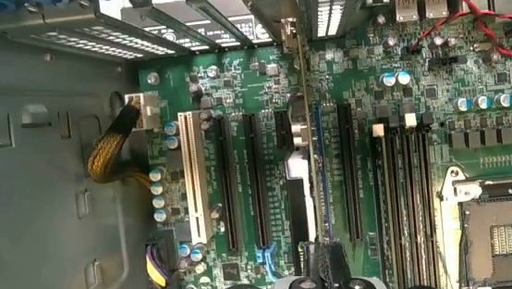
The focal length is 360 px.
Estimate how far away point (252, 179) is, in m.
0.24
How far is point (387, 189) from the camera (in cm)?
23.9
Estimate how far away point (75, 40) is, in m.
0.17
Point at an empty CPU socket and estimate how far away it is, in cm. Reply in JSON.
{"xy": [504, 238], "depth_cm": 23.6}
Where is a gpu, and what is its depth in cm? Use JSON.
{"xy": [310, 133], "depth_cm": 17.0}
